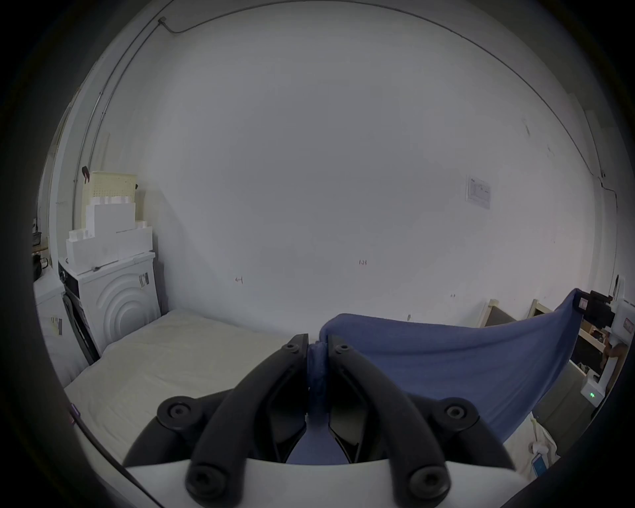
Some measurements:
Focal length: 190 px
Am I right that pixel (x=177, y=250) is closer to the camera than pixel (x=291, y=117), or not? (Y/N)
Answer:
N
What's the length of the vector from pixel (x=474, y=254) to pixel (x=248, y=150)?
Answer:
About 1420 mm
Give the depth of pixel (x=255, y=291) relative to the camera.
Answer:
About 989 mm
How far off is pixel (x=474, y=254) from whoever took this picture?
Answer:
About 876 mm
